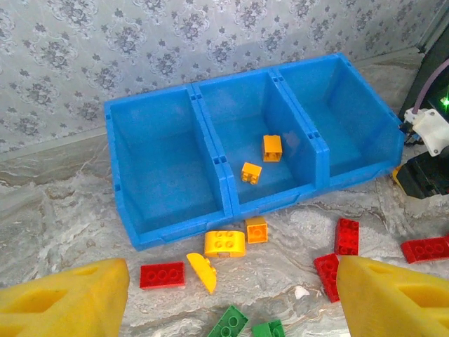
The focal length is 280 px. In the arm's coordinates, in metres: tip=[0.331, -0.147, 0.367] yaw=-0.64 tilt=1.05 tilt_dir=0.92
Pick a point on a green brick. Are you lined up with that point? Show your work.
Green brick: pixel (233, 322)
Spot straight below the gripper: (226, 335)
Error right in the picture ≈ 0.009 m
Error up in the picture ≈ 0.014 m
Picture right, in the arm's axes = (cos(yaw), sin(yaw)) = (cos(-0.64), sin(-0.64)) = (0.802, -0.597)
Picture up, in the arm's axes = (-sin(yaw), cos(yaw)) = (0.597, 0.802)
Move = error right × picture right + error up × picture up = 0.009 × (0.802, -0.597) + 0.014 × (0.597, 0.802) = (0.016, 0.006) m
Target = tip + move = (0.331, -0.147) + (0.016, 0.006) = (0.347, -0.141) m
Length of the move = √(0.016² + 0.006²) = 0.017 m
Lined up (within 0.02 m)? 0.017 < 0.02, so yes
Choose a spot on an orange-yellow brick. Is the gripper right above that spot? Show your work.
Orange-yellow brick: pixel (251, 171)
Spot straight below the gripper: (226, 335)
Error right in the picture ≈ 0.042 m
Error up in the picture ≈ 0.245 m
Picture right, in the arm's axes = (cos(yaw), sin(yaw)) = (cos(-0.64), sin(-0.64)) = (0.802, -0.597)
Picture up, in the arm's axes = (-sin(yaw), cos(yaw)) = (0.597, 0.802)
Move = error right × picture right + error up × picture up = 0.042 × (0.802, -0.597) + 0.245 × (0.597, 0.802) = (0.180, 0.171) m
Target = tip + move = (0.331, -0.147) + (0.180, 0.171) = (0.511, 0.024) m
Length of the move = √(0.180² + 0.171²) = 0.248 m
Lined up (within 0.02 m)? 0.248 ≥ 0.02, so no
